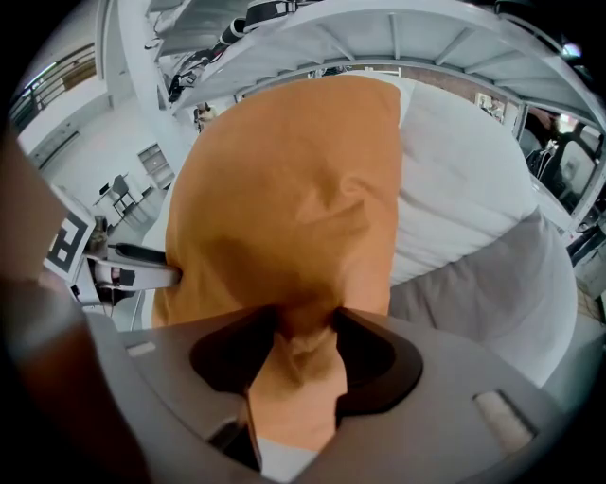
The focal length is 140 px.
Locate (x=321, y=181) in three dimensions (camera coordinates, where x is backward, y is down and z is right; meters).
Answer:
(-0.099, -0.041, 0.011)

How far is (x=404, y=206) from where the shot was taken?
6.63 inches

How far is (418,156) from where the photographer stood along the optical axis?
0.144 m

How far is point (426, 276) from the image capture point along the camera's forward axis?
0.170 metres

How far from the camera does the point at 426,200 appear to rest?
14.8 cm

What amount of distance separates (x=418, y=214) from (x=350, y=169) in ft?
0.430

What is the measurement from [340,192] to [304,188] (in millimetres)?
26

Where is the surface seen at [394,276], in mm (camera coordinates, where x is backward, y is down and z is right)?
(-210, 63, 147)

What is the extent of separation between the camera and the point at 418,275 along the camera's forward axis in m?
0.183

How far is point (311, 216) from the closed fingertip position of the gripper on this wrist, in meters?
0.070

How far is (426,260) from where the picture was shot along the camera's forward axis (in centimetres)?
16.7

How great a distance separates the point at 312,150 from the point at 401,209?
0.148 m

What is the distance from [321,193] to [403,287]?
0.213m

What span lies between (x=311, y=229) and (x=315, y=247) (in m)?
0.013

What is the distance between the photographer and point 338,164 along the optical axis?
9.8 centimetres

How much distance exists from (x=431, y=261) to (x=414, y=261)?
2.5 cm

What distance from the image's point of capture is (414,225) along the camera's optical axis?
165 mm

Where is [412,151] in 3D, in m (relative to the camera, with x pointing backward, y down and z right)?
(-0.149, -0.118, 0.145)

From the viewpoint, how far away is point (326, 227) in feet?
0.319
